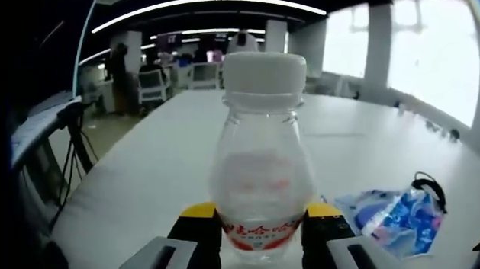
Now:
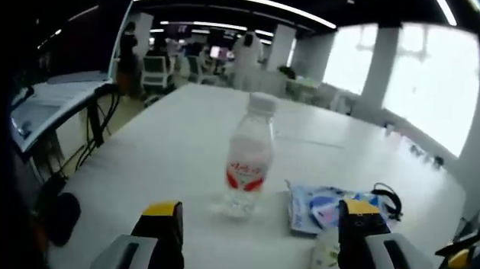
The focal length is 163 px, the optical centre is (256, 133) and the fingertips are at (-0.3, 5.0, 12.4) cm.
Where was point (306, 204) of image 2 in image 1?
[351, 224]
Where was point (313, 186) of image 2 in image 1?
[351, 194]
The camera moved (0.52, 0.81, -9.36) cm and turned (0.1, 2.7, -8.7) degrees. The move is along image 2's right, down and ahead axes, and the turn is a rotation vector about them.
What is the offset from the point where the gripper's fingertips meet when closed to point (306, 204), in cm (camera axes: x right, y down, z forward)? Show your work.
Same point in image 1: (351, 224)
Lens distortion: too large to triangulate
Estimated depth ≈ 25.8 cm
Right of the camera ≈ 8.8 cm
Down from the camera ≈ 12.5 cm
From the fingertips = (right, down, depth) - fingertips = (8.8, 12.5, 25.8) - (-0.3, 5.0, 12.4) = (9.1, 7.5, 13.4) cm
If I closed now, would that point be between the fingertips? no
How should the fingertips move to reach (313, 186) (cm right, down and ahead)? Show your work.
Same point in image 1: (351, 194)
Lens distortion: too large to triangulate
Estimated depth ≈ 30.6 cm
Right of the camera ≈ 11.6 cm
Down from the camera ≈ 10.7 cm
From the fingertips = (right, down, depth) - fingertips = (11.6, 10.7, 30.6) - (-0.3, 5.0, 12.4) = (11.9, 5.7, 18.2) cm
If I closed now, would that point be between the fingertips? no
